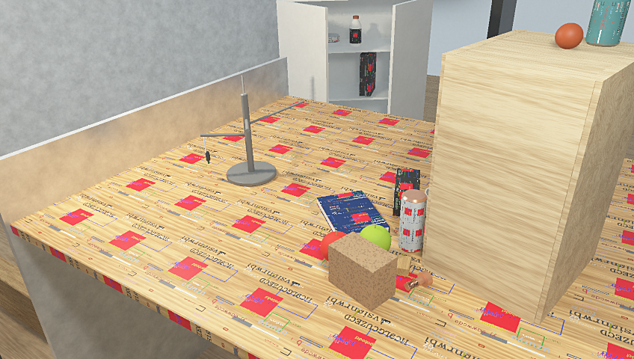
Question: What is the range offset of the bolt at 420,280 behind the ball at 569,36 (cm)? Reply in plain English.
Answer: Compared with the ball at 569,36, the bolt at 420,280 is farther from the lens by 14.7cm.

Question: what's the real distance the ball at 569,36 to the book at 350,212
In cm, please. Reply in plain English.
Answer: The 3D distance between the ball at 569,36 and the book at 350,212 comes to 59.4cm.

Question: What's the depth of the box at 362,270 in this frame (cm)? Reply in plain English.
Answer: In this image, the depth of the box at 362,270 is roughly 86.0cm.

Question: Which is nearer in depth, the spot at pixel 425,155 or the spot at pixel 92,241? Reply in plain English.
Answer: Of the spot at pixel 425,155 and the spot at pixel 92,241, the one in front from the camera's view is the spot at pixel 92,241.

Question: Of the spot at pixel 30,225 and the spot at pixel 514,300, which lies nearer to the camera? Reply in plain English.
Answer: Between the spot at pixel 30,225 and the spot at pixel 514,300, the one that comes first in depth is the spot at pixel 514,300.

